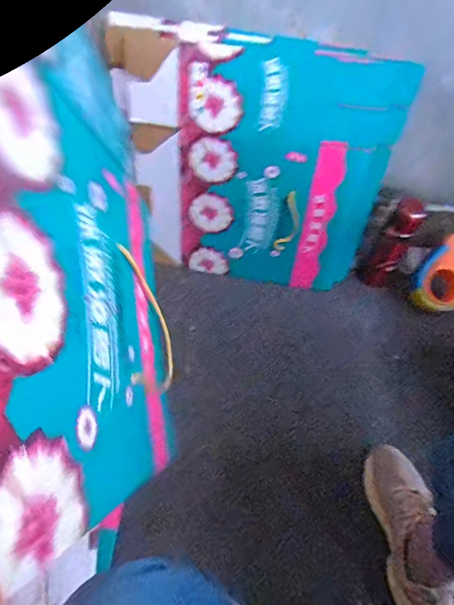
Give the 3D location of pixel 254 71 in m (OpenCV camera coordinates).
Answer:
(0.047, -0.391, 0.681)

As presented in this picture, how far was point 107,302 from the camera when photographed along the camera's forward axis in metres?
0.361

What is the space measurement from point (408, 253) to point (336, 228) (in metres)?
0.233

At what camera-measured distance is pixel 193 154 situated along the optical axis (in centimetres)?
78.2

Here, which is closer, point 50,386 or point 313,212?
point 50,386

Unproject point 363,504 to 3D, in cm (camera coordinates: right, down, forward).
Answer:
(24.2, 35.9, 71.3)

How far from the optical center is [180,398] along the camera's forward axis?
32.64 inches

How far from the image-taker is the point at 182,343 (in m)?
0.875

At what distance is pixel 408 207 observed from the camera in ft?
2.591

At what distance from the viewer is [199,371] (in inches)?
34.21

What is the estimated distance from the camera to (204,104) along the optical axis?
72.4cm

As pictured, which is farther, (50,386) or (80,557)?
(80,557)

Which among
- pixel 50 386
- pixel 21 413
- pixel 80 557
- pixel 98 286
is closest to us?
pixel 21 413

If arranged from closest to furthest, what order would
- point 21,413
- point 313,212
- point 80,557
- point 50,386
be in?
point 21,413 < point 50,386 < point 80,557 < point 313,212

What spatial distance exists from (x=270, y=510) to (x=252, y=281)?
18.91 inches

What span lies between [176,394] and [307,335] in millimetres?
330

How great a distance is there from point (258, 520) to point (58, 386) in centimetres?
59.1

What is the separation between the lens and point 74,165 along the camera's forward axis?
32.7 centimetres

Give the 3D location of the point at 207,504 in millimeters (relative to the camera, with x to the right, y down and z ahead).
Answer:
(-35, 367, 730)

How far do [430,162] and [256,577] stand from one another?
989 mm

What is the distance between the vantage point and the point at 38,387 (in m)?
0.239

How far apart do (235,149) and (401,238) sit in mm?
388

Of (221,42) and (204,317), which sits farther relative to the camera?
(204,317)
